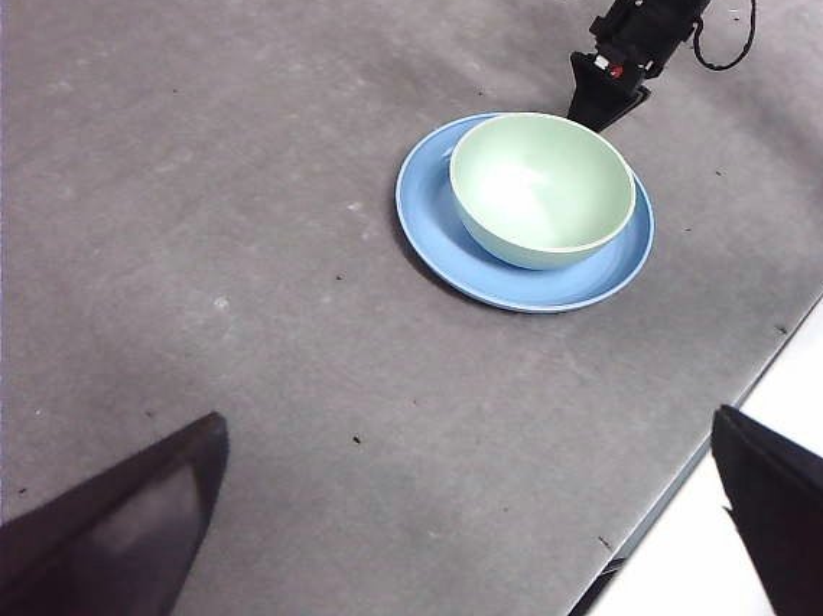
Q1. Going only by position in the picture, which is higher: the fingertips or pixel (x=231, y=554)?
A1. the fingertips

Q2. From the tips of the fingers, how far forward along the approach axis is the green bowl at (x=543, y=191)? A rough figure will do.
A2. 414 mm

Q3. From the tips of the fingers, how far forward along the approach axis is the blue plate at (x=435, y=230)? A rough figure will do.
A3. 369 mm

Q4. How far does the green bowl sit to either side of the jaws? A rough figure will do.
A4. 56 mm right

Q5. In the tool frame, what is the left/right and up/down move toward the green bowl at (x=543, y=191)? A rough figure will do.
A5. 56 mm right / 54 mm down

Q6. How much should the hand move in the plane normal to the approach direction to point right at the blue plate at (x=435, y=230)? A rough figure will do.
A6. 30 mm left / 73 mm down

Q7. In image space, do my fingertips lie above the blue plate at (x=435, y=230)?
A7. no

